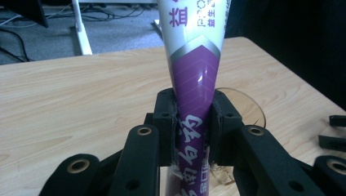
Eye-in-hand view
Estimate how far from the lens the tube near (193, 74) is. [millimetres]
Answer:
Looks like 83 mm.
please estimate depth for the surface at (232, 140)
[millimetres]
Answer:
Approximately 79 mm.
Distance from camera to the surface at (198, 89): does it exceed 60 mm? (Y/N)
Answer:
Y.
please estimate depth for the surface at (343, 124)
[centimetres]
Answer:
Depth: 36.5 cm.
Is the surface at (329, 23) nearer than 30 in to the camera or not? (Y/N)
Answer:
N.
